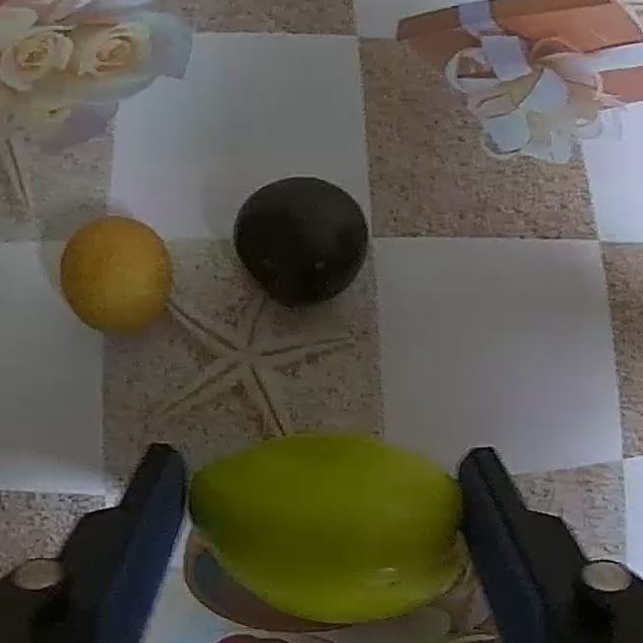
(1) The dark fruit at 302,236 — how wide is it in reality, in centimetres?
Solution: Approx. 2.8 centimetres
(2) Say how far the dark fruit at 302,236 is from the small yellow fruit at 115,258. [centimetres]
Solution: Approx. 4.0 centimetres
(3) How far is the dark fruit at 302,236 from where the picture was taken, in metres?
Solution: Approx. 0.127 metres
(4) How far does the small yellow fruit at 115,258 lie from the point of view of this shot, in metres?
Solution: Approx. 0.122 metres
